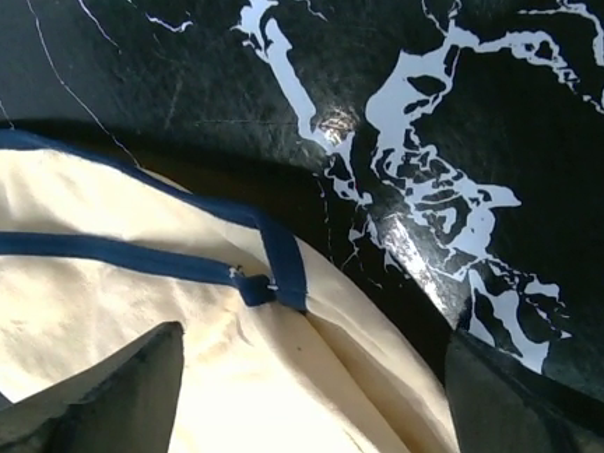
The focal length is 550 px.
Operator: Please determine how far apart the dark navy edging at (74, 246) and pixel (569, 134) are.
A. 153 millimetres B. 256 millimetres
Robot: A.
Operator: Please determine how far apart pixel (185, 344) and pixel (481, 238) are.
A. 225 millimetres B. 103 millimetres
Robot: B.
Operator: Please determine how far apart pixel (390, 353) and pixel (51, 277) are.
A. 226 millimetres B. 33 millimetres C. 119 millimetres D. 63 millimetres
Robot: C.
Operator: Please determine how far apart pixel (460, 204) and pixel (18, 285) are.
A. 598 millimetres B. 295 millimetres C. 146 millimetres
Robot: C.
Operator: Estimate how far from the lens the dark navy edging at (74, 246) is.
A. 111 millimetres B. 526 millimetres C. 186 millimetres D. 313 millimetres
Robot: C.
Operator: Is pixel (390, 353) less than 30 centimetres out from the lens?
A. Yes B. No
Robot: A.
